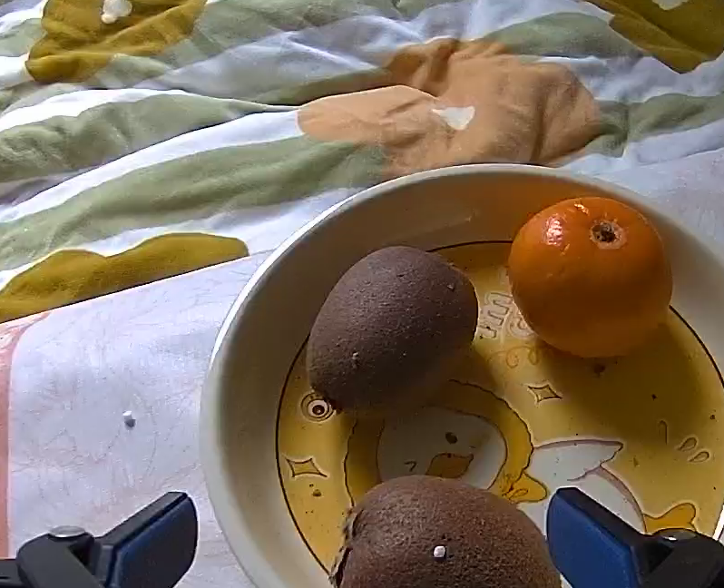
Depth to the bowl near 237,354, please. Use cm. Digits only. 22
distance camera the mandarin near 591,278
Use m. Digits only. 0.21
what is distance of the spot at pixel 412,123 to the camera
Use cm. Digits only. 60
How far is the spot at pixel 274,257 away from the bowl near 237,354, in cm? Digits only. 4
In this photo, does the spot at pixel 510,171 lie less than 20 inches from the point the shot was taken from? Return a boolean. True
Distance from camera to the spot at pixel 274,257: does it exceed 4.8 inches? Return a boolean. True
